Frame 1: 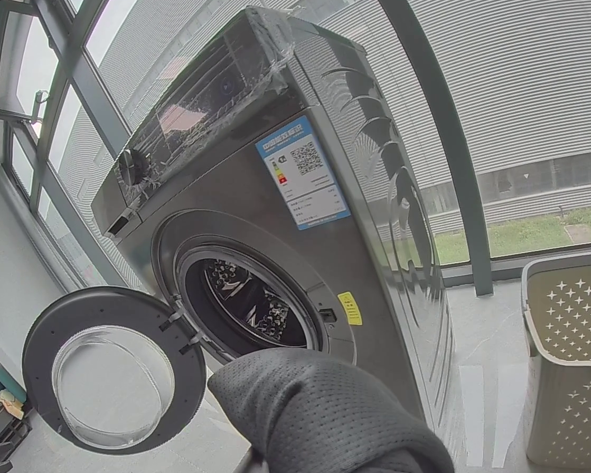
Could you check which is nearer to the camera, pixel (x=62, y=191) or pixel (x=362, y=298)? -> Pixel (x=362, y=298).
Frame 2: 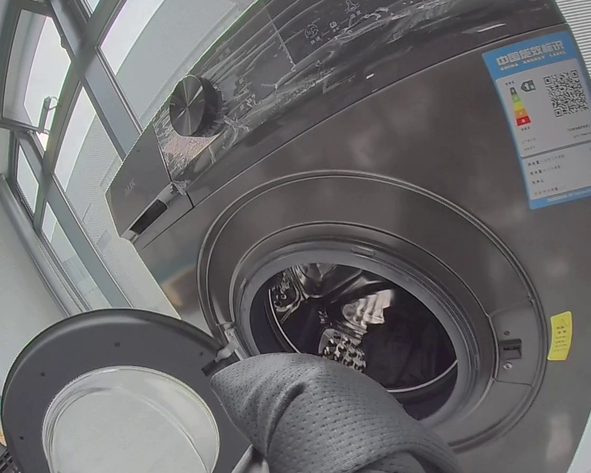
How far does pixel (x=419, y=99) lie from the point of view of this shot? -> 0.18 m.
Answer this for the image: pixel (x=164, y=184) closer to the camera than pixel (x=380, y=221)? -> No.
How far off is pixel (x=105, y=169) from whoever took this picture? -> 1.64 m.
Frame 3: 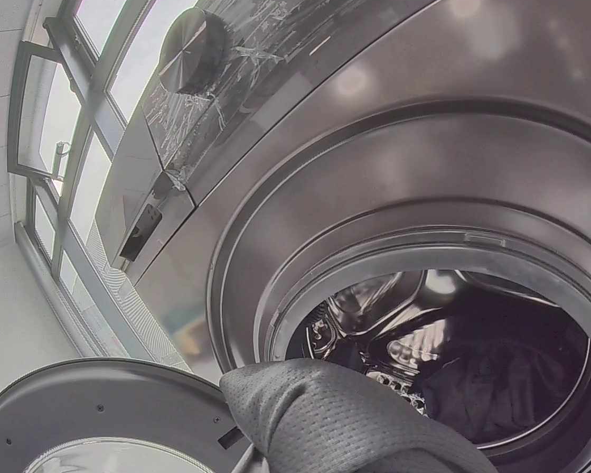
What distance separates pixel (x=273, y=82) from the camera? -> 0.15 m.
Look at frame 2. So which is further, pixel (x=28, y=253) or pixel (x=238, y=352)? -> Pixel (x=28, y=253).
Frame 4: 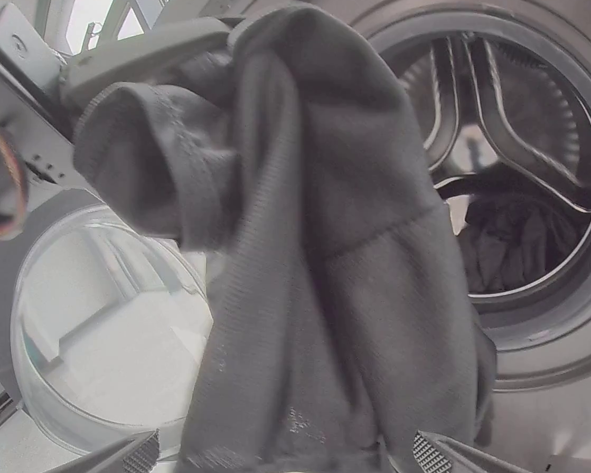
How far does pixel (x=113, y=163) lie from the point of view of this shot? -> 0.08 m.
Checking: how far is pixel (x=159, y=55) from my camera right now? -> 0.09 m.
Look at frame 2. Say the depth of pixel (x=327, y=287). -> 0.66 m.
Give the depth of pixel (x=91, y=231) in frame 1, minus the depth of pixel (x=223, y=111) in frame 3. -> 2.15 m.
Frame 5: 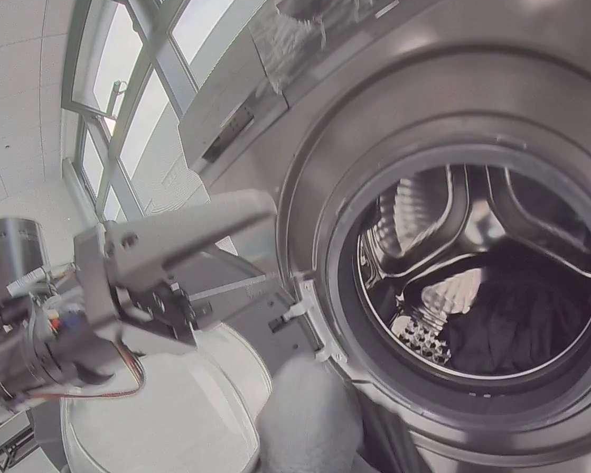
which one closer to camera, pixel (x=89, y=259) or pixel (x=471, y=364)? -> Pixel (x=89, y=259).
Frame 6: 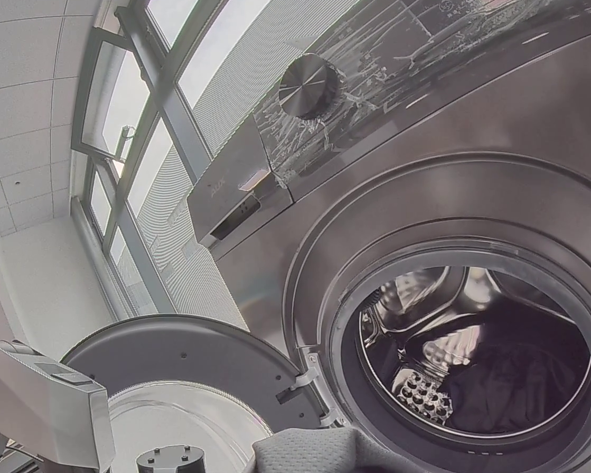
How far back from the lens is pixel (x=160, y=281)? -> 2.48 m.
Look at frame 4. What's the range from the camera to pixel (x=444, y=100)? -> 0.42 m.
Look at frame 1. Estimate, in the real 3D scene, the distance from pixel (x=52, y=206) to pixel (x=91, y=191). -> 1.23 m.
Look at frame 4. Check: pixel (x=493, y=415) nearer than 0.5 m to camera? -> Yes.
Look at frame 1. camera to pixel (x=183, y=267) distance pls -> 0.49 m.
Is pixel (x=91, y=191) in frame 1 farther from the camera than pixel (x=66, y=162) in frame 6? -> No.
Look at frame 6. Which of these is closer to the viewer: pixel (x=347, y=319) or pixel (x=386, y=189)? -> Pixel (x=386, y=189).
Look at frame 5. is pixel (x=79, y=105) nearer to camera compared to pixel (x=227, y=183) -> No.
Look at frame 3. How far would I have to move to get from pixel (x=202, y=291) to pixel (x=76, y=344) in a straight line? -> 3.83 m.
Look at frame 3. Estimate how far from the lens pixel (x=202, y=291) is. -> 0.26 m.
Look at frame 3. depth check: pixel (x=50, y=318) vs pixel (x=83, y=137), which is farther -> Pixel (x=50, y=318).
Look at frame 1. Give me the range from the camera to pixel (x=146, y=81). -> 1.27 m.
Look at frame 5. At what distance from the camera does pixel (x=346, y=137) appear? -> 0.26 m.
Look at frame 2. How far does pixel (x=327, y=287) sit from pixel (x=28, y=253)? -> 3.93 m.
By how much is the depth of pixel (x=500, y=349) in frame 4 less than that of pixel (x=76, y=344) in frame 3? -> 2.43 m.
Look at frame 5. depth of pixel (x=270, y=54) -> 0.26 m.
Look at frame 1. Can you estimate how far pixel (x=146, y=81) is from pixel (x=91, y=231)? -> 1.78 m.
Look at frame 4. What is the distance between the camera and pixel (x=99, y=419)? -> 0.26 m.
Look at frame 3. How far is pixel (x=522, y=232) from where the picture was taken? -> 0.12 m.
